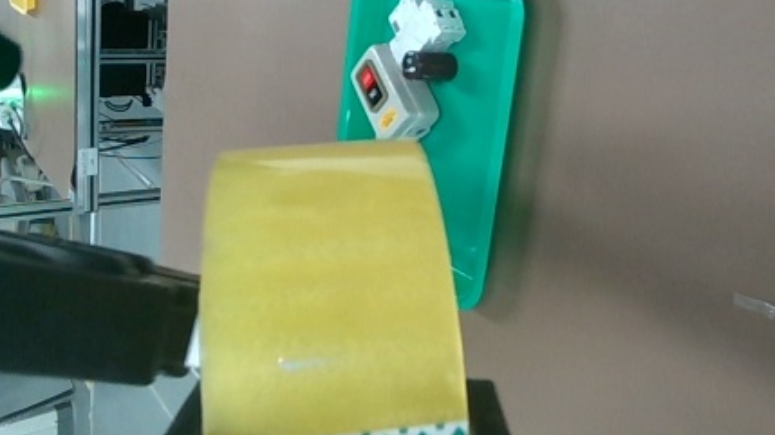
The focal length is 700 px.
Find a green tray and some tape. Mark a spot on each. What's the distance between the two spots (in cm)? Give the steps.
Green tray: pixel (463, 145), depth ≈ 71.9 cm
Tape: pixel (331, 347), depth ≈ 12.7 cm
Offset across the image ≈ 9.4 cm
Depth offset = 71.9 − 12.7 = 59.2 cm
Straight-line distance = √(offset across the image² + depth offset²) = √(9.4² + 59.2²) = 59.9 cm
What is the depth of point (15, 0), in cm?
225.9
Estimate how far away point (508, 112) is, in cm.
65.8
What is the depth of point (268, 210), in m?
0.140
